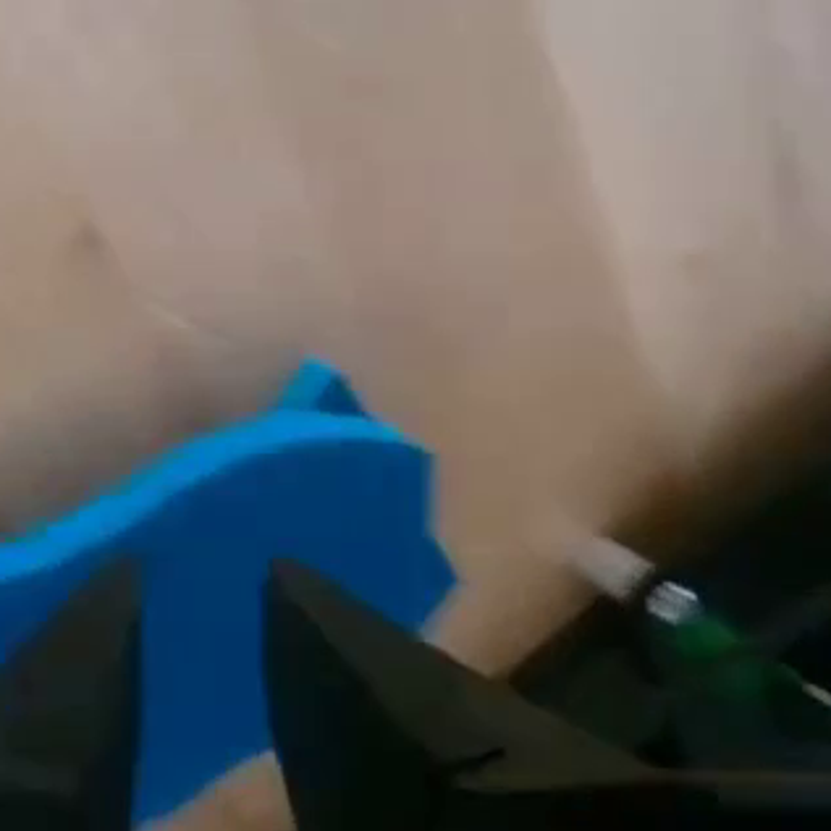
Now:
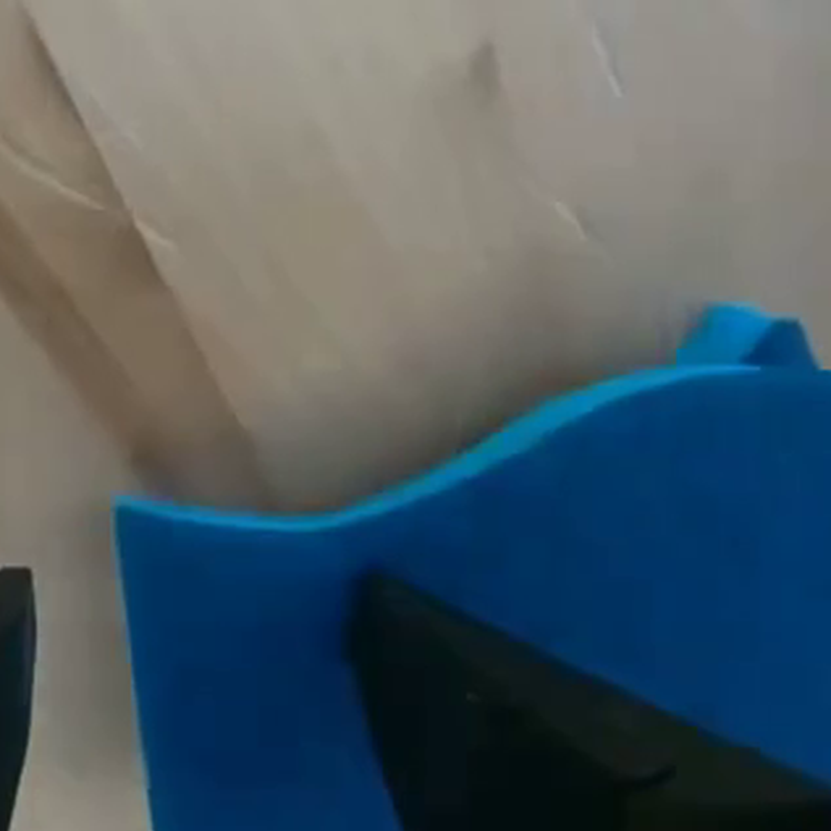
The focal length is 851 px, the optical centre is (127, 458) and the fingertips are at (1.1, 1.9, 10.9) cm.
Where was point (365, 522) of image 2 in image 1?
[35, 557]
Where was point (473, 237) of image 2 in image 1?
[109, 335]
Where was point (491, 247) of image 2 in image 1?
[125, 340]
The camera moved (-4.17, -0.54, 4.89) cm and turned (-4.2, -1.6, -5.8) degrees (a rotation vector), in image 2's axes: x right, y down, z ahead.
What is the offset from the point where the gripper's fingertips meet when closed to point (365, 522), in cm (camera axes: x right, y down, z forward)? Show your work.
Same point in image 1: (35, 557)
Lens distortion: small
Corrected for the turn = (35, 557) rotated by (4.2, 1.6, 5.8) degrees = (53, 486)
Shift in x = 53 - 365 = -312 px
Pixels from centre = 53 - 127 = -74 px
Depth = (focal length * move right - pixels from centre * move ahead) / shift = (851 * (-4.17) - (-74) * 4.89) / (-312) = (-3548.67 - (-361.86)) / (-312) = -3186.81 / (-312) = 10.2 cm
Right of the camera = (x - centre x) * depth / focal length = (365 - 127) * 10.2 / 851 = 2.9 cm
Down from the camera = (y - centre y) * depth / focal length = (522 - 458) * 10.2 / 851 = 0.8 cm
Offset = (right, down, depth) - fingertips = (2.9, 0.8, 10.2) - (1.1, 1.9, 10.9) = (1.8, -1.1, -0.7) cm
If I closed now, would that point be between the fingertips? maybe
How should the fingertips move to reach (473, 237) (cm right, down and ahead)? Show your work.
Same point in image 1: (109, 335)
Lens distortion: small
Corrected for the turn = (109, 335) rotated by (4.2, 1.6, 5.8) degrees = (149, 271)
Shift in x = 149 - 473 = -324 px
Pixels from centre = 149 - 127 = 22 px
Depth = (focal length * move right - pixels from centre * move ahead) / shift = (851 * (-4.17) - 22 * 4.89) / (-324) = (-3548.67 - 107.58) / (-324) = -3656.25 / (-324) = 11.3 cm
Right of the camera = (x - centre x) * depth / focal length = (473 - 127) * 11.3 / 851 = 4.6 cm
Down from the camera = (y - centre y) * depth / focal length = (237 - 458) * 11.3 / 851 = -2.9 cm
Offset = (right, down, depth) - fingertips = (4.6, -2.9, 11.3) - (1.1, 1.9, 10.9) = (3.5, -4.8, 0.4) cm
If I closed now, would that point be between the fingertips? no
